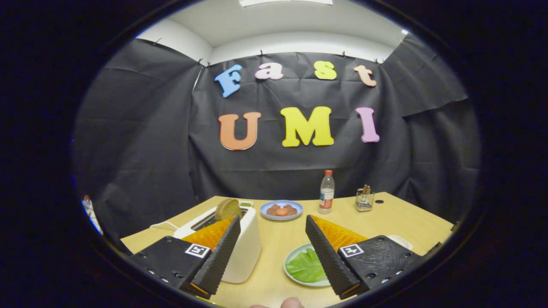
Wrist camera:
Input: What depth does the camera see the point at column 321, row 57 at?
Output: 87 cm.
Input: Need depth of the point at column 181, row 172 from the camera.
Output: 81 cm.
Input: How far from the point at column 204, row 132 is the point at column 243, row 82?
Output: 56 cm.
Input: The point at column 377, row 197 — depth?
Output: 64 cm.
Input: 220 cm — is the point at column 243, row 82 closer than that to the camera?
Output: Yes.
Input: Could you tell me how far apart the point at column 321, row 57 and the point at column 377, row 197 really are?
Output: 135 cm.
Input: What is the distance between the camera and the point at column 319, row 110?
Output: 90 cm.
